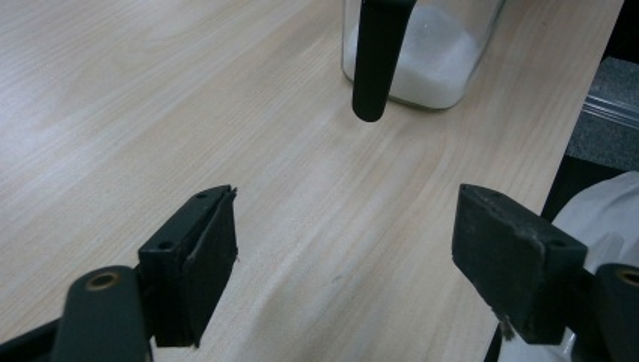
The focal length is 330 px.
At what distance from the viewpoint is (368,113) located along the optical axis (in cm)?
15.4

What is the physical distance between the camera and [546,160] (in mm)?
164

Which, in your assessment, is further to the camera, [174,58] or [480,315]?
[174,58]

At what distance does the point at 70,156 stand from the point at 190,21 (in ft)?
0.423

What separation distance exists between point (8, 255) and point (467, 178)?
21.4cm

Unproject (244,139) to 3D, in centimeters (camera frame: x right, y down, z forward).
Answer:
(-4.1, -2.3, 17.7)

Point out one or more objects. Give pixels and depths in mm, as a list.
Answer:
- hanging black lid (374, 61): 133 mm

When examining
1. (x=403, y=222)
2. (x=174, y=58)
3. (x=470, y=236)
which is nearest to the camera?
(x=470, y=236)

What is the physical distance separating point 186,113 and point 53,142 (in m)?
0.073

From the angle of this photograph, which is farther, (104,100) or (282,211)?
(104,100)

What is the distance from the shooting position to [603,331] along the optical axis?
2.17 inches

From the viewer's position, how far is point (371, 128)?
7.04 inches

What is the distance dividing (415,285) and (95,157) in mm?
172

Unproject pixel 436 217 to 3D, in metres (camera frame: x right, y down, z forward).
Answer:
(0.053, 0.017, 0.149)

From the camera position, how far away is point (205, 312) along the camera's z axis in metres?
0.075

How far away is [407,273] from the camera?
13.6cm

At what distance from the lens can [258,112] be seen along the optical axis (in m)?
0.188

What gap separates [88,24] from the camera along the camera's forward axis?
24.2cm
